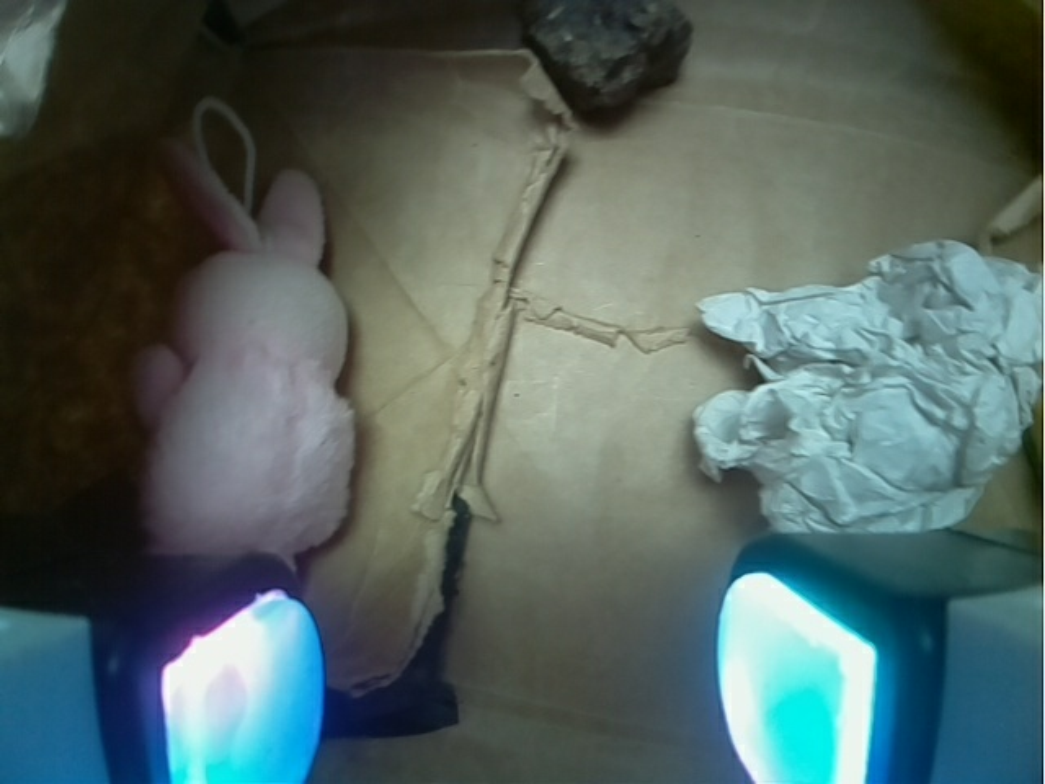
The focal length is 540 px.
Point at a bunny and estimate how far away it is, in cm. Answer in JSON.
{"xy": [252, 449], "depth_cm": 9.4}
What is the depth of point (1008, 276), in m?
0.082
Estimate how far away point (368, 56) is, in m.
0.134
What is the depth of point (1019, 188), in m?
0.121
